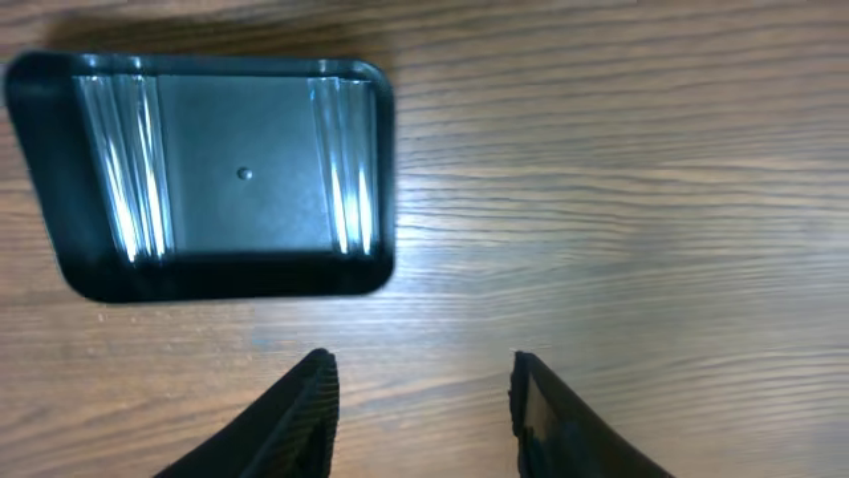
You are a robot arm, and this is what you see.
* **fingertips → the black tray near 239,173:** 0.214 meters
